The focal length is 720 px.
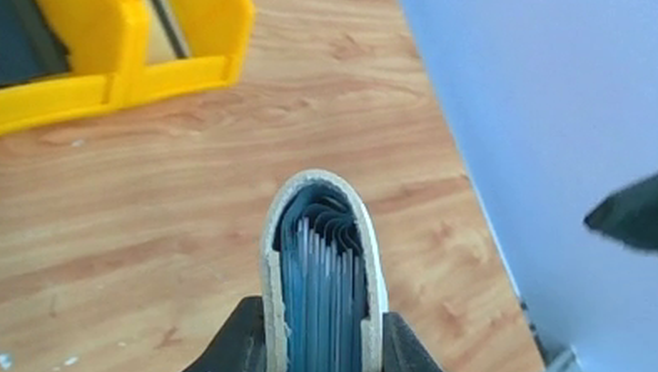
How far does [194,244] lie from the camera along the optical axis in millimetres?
543

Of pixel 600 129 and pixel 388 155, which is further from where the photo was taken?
pixel 600 129

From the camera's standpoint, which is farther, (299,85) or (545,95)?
(545,95)

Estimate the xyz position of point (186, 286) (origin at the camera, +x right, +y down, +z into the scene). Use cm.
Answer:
(-10.4, 7.3, 52.1)

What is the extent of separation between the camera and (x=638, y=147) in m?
0.853

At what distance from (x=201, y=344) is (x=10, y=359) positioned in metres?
0.138

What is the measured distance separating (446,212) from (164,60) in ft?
1.278

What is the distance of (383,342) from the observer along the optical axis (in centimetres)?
11.6

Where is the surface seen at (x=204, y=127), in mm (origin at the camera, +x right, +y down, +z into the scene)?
(-102, -47, 594)

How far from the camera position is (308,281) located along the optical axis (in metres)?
0.115

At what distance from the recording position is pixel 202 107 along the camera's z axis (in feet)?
1.973

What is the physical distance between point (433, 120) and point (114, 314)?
517 millimetres

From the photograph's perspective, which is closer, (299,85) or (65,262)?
(65,262)

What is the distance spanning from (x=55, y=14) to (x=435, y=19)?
1.972ft

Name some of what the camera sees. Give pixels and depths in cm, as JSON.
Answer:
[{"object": "card holder", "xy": [328, 317], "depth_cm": 11.2}]

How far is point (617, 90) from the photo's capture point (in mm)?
860

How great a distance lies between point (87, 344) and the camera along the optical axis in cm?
44.9

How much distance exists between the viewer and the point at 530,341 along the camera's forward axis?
0.867 m
